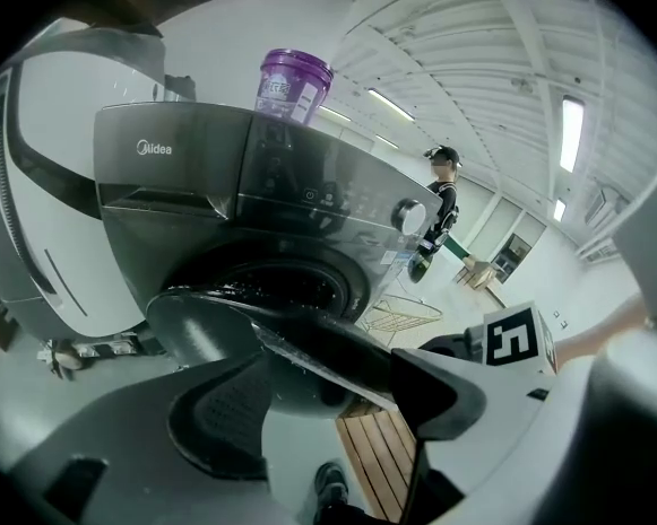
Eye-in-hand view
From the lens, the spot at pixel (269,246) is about 0.240m away.
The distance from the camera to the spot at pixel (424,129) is 3.286m.
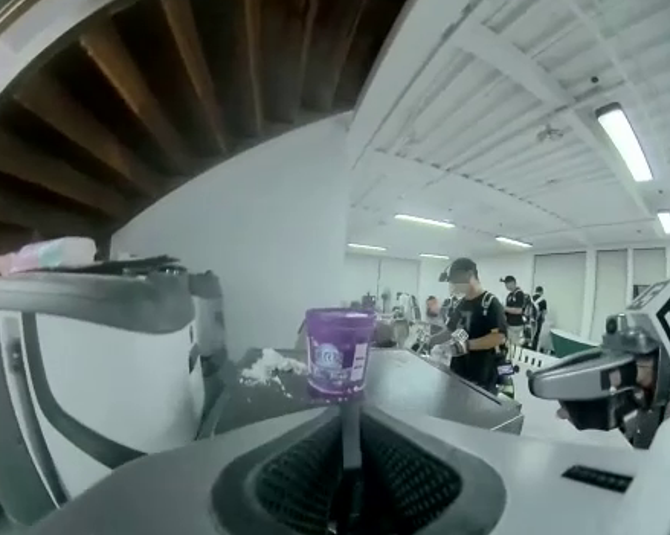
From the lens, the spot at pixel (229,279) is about 1.490m away.
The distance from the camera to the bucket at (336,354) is 0.438m.
